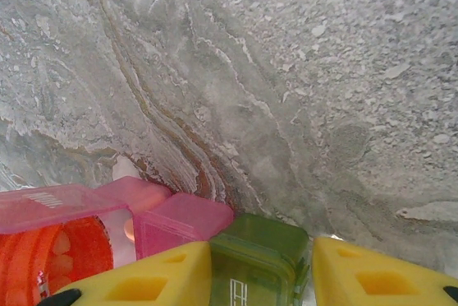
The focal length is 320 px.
- how far sideways is the bottle near column 40, row 268 from the tool tip
(Unit: centimetres) Answer in a sentence.
- The side-to-side move that centers the gripper on the bottle near column 40, row 268 is 6.4 cm to the left.
